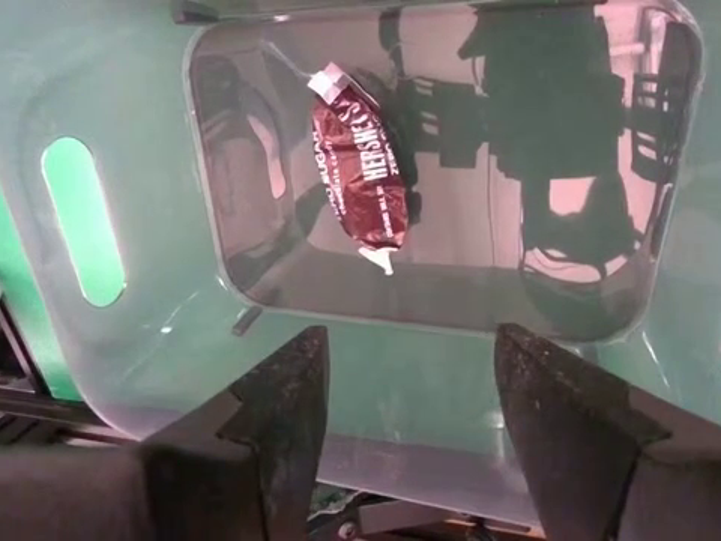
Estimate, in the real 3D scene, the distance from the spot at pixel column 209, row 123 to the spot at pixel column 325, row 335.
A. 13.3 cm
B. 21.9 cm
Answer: A
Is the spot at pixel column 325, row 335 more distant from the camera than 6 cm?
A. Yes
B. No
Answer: A
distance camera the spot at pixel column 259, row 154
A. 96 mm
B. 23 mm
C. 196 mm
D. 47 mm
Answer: C
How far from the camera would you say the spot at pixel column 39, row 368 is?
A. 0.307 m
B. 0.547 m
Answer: A
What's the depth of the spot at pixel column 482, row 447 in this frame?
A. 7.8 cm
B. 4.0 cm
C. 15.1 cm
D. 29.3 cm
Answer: C
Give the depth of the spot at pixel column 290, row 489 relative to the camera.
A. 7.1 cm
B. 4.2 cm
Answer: A
